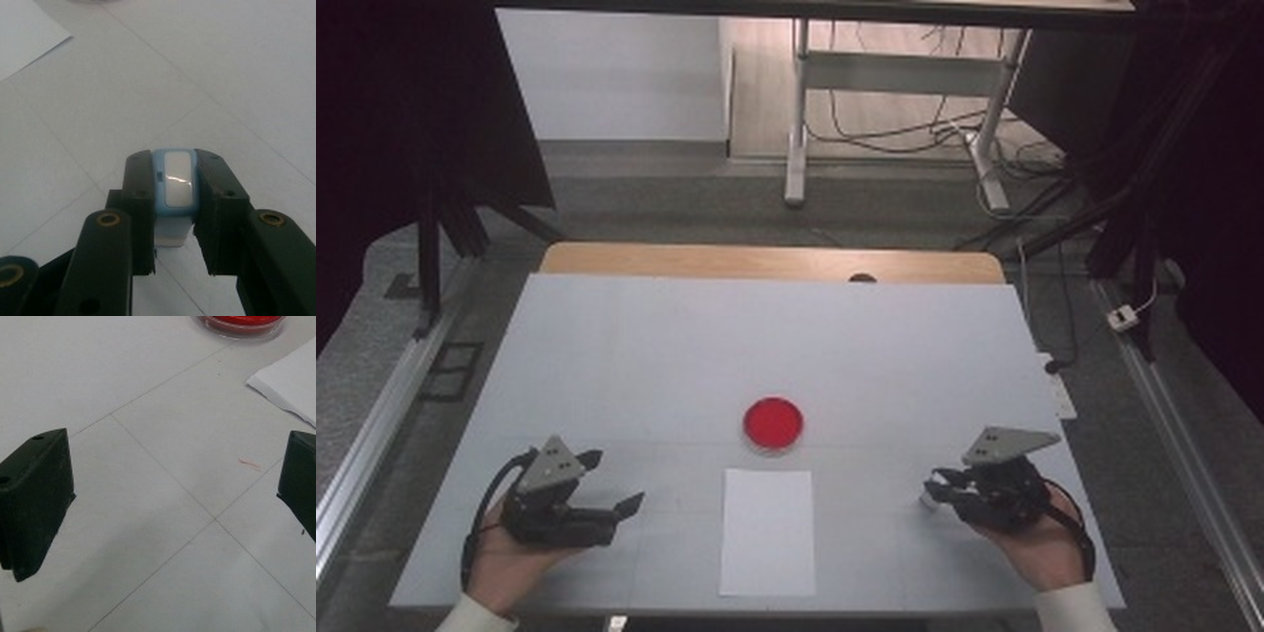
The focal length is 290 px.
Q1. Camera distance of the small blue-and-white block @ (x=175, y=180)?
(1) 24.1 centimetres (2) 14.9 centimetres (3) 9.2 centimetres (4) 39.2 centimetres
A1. (3)

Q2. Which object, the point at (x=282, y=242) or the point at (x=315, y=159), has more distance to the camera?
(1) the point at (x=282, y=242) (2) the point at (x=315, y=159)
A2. (2)

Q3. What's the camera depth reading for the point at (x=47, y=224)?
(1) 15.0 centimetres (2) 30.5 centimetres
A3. (1)

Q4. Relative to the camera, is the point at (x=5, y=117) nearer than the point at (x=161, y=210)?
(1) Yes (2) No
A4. (2)

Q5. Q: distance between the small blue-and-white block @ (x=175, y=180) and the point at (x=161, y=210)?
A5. 1.0 centimetres

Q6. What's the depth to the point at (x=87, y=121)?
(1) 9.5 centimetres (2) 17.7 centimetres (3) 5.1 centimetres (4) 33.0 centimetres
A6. (2)

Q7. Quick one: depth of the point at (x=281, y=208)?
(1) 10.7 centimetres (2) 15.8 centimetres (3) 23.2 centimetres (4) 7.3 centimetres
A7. (2)

